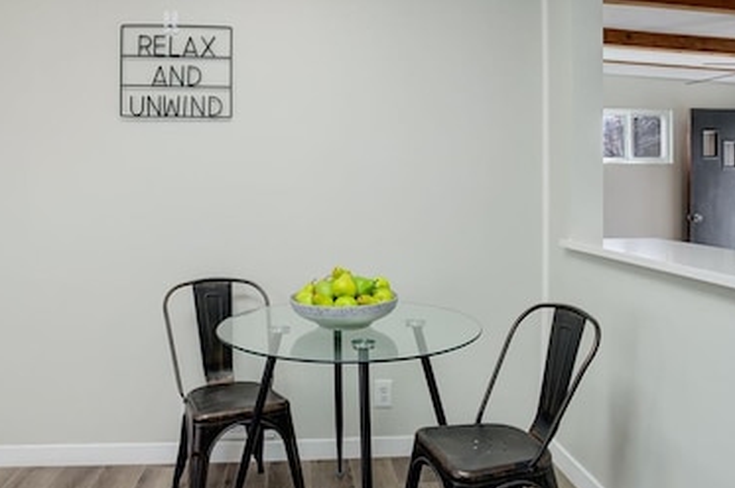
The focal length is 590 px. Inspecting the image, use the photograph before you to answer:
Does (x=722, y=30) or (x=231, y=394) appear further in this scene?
(x=722, y=30)

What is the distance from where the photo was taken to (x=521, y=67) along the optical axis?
9.00 feet

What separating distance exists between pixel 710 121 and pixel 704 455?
492 centimetres

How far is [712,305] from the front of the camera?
175cm

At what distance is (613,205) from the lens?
5.92m

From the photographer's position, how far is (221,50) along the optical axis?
261cm

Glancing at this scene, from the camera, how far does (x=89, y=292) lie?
266 cm

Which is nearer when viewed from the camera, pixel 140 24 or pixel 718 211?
pixel 140 24

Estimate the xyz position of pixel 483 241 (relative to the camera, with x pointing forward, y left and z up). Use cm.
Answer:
(280, -54, 2)

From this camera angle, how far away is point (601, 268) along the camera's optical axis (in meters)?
2.38

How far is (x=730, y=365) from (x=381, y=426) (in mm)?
1568

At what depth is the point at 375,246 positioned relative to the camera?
2.75 meters

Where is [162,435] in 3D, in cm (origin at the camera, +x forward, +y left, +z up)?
(274, 94, -86)

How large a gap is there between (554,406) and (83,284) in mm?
2033

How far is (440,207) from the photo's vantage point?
2762 mm

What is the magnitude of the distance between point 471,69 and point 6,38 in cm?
211

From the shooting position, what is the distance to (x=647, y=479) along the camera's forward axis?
83.4 inches

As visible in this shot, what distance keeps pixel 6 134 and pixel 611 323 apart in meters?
2.67

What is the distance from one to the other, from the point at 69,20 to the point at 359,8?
4.29 ft

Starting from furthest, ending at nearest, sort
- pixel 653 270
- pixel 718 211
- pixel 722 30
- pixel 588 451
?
pixel 718 211
pixel 722 30
pixel 588 451
pixel 653 270

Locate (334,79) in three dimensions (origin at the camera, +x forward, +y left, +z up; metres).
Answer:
(2.66, 0.16, 0.76)

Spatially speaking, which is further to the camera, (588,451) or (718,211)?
(718,211)

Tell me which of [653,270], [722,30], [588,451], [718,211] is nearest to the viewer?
[653,270]
